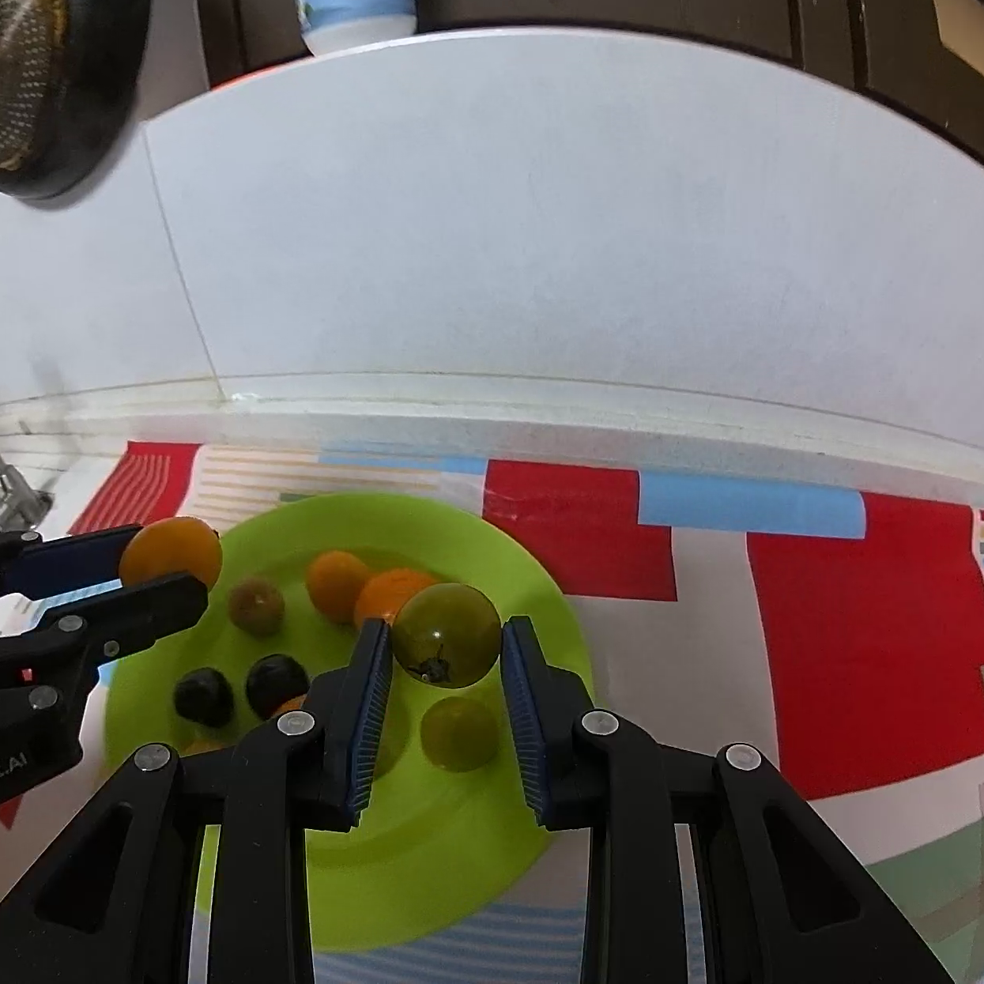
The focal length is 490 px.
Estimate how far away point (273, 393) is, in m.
0.298
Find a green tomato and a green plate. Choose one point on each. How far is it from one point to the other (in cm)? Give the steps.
Green tomato: pixel (446, 642), depth ≈ 10.9 cm
Green plate: pixel (518, 582), depth ≈ 21.0 cm
Offset in the image plane ≈ 3.2 cm
Depth offset = 21.0 - 10.9 = 10.1 cm
Distance = √(offset in the image plane² + depth offset²) = √(3.2² + 10.1²) = 10.6 cm
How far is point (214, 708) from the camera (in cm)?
17.2
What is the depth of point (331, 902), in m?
0.121
